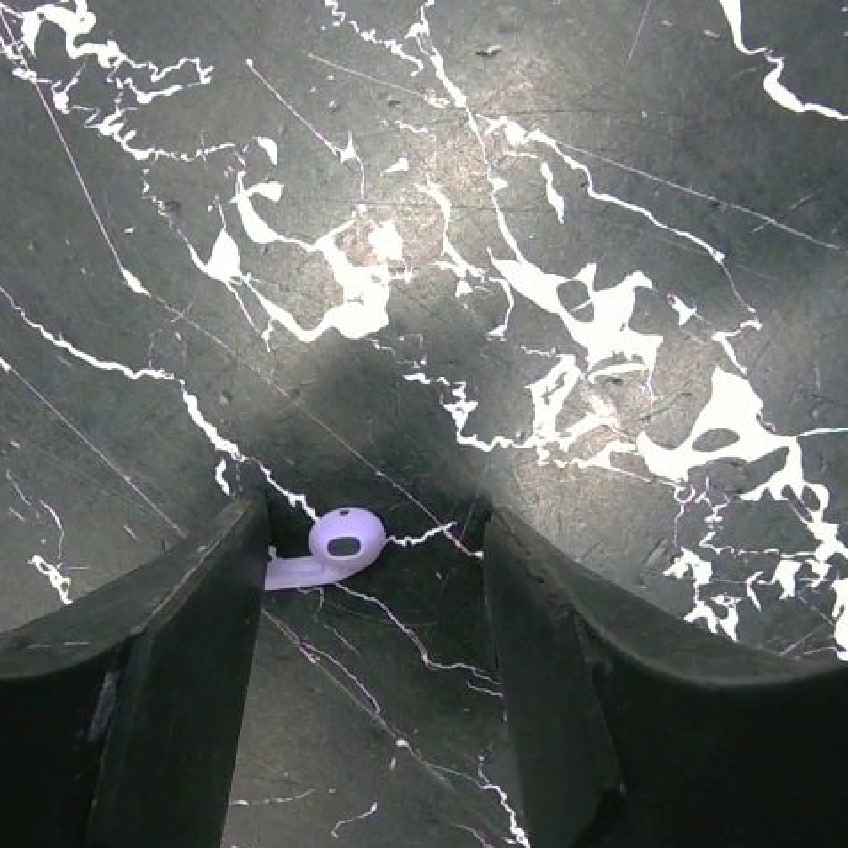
**how far r the fingers from the lilac earbud
Report lengths in inches.**
0.5 inches.

